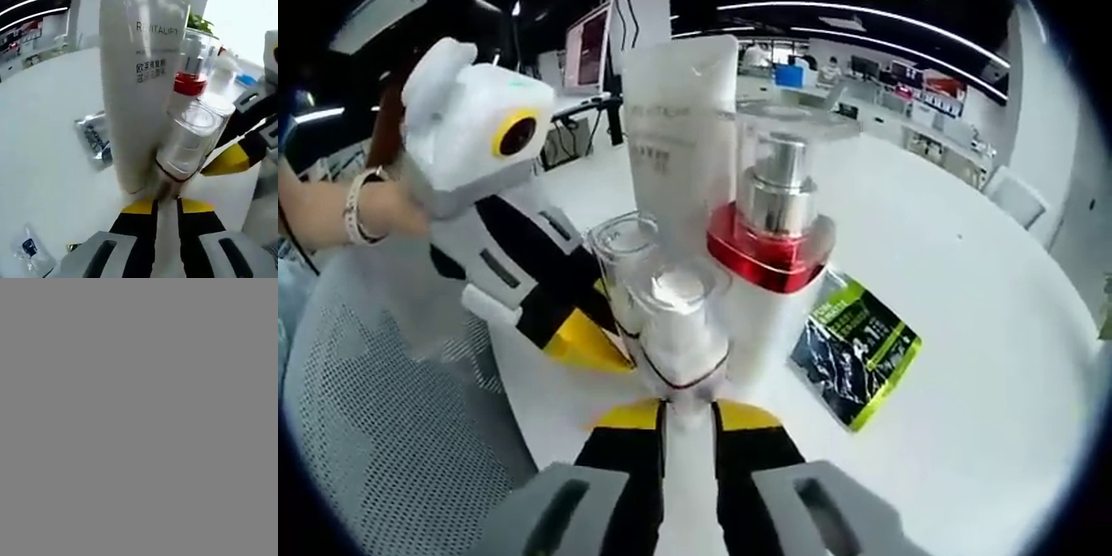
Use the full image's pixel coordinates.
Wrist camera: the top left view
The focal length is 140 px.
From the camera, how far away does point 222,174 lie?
0.105m

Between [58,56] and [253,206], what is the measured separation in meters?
1.149

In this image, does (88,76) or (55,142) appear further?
(88,76)

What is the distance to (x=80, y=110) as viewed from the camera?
10.66 inches

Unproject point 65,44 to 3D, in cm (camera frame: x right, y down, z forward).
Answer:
(-125.3, -148.0, 162.0)

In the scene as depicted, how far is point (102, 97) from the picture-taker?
0.312 meters

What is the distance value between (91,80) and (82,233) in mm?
396

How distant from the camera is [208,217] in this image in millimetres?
70

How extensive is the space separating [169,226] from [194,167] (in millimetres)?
91

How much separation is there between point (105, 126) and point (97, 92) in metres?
0.140

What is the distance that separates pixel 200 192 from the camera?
159 millimetres

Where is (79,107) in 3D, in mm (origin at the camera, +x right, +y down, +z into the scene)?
(-131, -68, 279)

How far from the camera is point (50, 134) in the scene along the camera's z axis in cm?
21.7

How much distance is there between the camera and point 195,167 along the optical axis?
8.3 centimetres

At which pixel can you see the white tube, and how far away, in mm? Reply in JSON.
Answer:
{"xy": [136, 89], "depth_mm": 60}

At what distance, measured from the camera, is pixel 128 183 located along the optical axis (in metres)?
0.111

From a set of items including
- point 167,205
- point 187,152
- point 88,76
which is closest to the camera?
point 187,152

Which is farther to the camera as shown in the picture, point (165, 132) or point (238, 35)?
point (238, 35)
